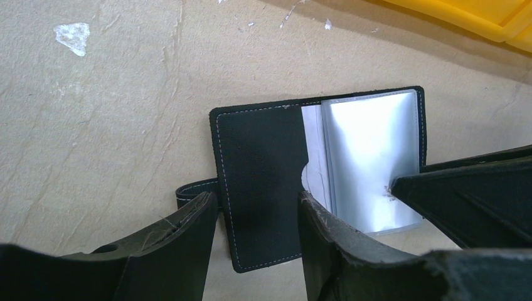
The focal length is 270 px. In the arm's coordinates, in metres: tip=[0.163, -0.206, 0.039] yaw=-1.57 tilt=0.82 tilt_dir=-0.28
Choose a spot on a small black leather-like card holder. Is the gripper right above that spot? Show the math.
Small black leather-like card holder: at (258, 182)
Where the gripper would land: (248, 192)
Gap right in the image ~ 0.006 m
Gap up in the image ~ 0.006 m
Image right, in the arm's axes = (cos(yaw), sin(yaw)) = (cos(-1.57), sin(-1.57)) = (0.001, -1.000)
Image up, in the arm's axes = (-sin(yaw), cos(yaw)) = (1.000, 0.001)
Move = gap right * image right + gap up * image up = 0.006 * (0.001, -1.000) + 0.006 * (1.000, 0.001) = (0.006, -0.006) m
Goal = tip + move = (0.163, -0.206) + (0.006, -0.006) = (0.169, -0.212) m
Distance to move = sqrt(0.006**2 + (-0.006)**2) = 0.008 m
Lined up (within 0.02 m)? 0.008 < 0.02, so yes
